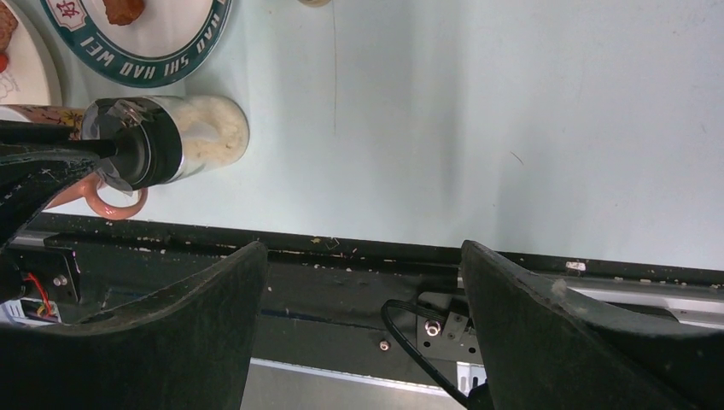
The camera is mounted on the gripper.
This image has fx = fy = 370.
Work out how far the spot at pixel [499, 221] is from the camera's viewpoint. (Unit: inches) approx. 11.9 inches
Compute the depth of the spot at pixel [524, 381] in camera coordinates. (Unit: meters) approx. 0.091 meters
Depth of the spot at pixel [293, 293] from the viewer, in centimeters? approx. 37.0 centimeters
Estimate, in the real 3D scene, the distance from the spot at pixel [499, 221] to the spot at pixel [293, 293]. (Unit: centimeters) approx. 21.0 centimeters
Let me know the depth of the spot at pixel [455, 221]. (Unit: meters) approx. 0.311 meters
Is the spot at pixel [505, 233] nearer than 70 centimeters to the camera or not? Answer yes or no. yes
